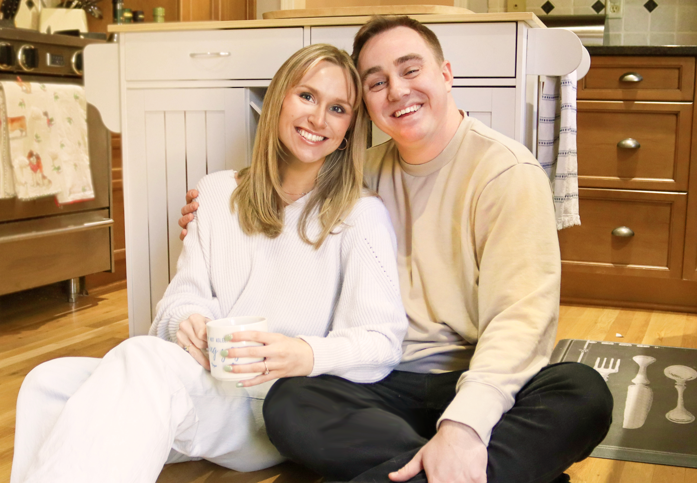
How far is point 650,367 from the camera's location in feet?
6.14

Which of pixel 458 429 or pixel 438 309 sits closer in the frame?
pixel 458 429

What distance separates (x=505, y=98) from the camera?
1.46 m

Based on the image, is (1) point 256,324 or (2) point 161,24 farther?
(2) point 161,24

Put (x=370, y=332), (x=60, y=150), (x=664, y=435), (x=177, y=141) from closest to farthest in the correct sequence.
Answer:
1. (x=370, y=332)
2. (x=664, y=435)
3. (x=177, y=141)
4. (x=60, y=150)

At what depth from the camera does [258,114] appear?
5.57 feet

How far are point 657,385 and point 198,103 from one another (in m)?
1.38

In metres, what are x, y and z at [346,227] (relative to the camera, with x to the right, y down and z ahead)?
(0.00, -0.03, 1.23)

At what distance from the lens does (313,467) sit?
3.59 feet

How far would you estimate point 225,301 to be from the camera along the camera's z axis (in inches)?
50.3

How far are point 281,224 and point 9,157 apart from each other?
1.35 metres

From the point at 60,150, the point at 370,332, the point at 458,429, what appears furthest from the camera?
the point at 60,150

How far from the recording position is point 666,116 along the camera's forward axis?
238 centimetres

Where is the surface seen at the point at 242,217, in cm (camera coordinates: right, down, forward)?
(-21, -5, 130)

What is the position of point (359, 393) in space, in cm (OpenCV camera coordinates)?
(2, 26, 112)

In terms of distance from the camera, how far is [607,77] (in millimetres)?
2416

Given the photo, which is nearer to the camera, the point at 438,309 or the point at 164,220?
the point at 438,309

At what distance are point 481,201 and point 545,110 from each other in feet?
1.62

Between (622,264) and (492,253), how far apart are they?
1614mm

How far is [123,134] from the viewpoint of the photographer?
1772 mm

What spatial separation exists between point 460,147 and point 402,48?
0.69 ft

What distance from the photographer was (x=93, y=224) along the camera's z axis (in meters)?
2.59

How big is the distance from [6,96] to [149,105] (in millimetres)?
715
